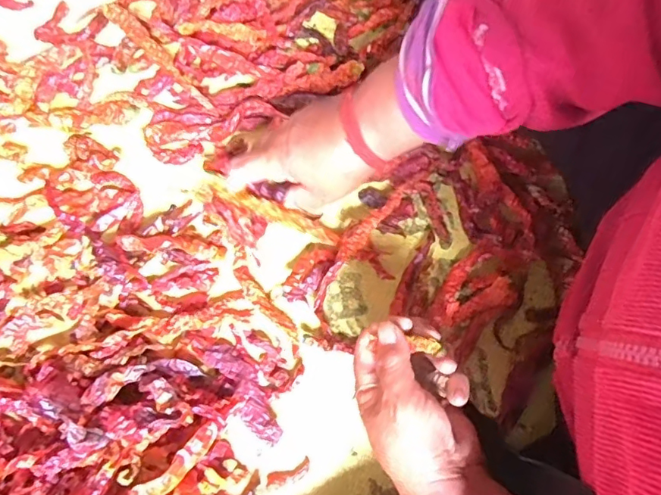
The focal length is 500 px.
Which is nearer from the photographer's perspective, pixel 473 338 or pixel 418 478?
pixel 418 478

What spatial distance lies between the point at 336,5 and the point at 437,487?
1.312 ft

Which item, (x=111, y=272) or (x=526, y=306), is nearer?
(x=111, y=272)

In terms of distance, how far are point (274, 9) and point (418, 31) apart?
207 millimetres

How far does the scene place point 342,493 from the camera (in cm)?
39.1

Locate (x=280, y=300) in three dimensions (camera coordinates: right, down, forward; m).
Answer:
(-0.040, 0.043, 0.405)

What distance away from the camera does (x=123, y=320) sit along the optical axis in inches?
14.77

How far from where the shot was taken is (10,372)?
1.213 ft

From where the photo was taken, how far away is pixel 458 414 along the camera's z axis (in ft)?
1.054

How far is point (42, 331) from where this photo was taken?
0.378 meters

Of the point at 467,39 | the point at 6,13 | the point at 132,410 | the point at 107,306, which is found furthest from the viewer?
the point at 6,13

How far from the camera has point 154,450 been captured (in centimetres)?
34.5

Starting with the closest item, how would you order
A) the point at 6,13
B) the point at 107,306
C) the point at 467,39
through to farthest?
1. the point at 467,39
2. the point at 107,306
3. the point at 6,13

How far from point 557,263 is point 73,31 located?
18.22 inches

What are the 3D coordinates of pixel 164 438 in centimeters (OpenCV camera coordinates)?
(-11.8, 13.6, 35.4)

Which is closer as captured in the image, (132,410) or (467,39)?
(467,39)

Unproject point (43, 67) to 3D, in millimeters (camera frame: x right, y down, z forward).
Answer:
(-230, -145, 401)

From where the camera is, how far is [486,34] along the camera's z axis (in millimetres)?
256

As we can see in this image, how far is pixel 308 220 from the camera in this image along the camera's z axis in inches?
15.97

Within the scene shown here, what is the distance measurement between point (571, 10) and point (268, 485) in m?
0.364

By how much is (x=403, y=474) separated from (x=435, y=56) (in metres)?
0.235

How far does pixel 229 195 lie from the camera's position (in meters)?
0.392
